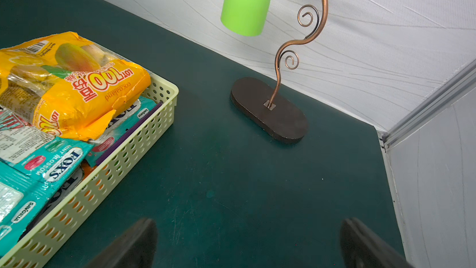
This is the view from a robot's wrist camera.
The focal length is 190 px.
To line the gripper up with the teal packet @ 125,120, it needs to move 20.4 centimeters left.
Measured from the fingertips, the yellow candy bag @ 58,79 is 30.5 centimeters away.
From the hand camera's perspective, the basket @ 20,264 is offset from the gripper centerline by 12.4 centimeters down.
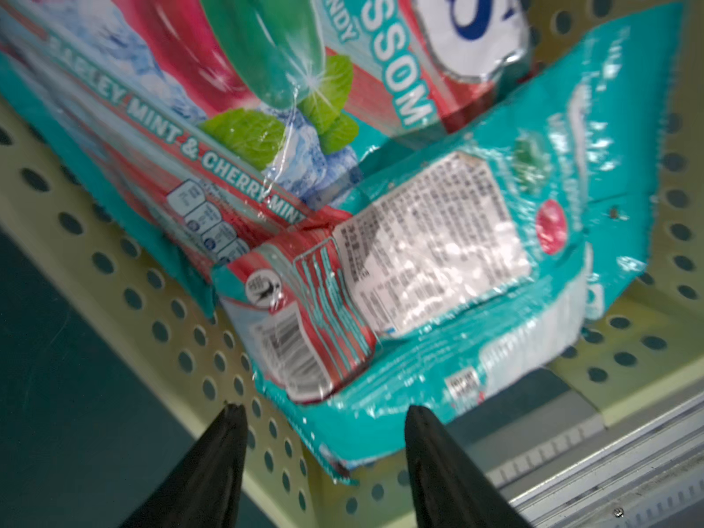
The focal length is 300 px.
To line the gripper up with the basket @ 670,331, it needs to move 15.7 centimeters right.
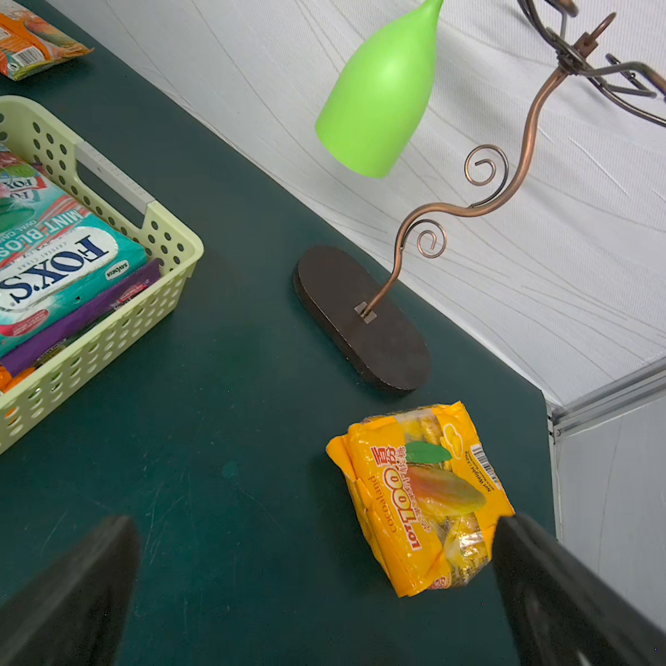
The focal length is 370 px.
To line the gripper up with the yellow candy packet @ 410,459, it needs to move 9.5 centimeters right.
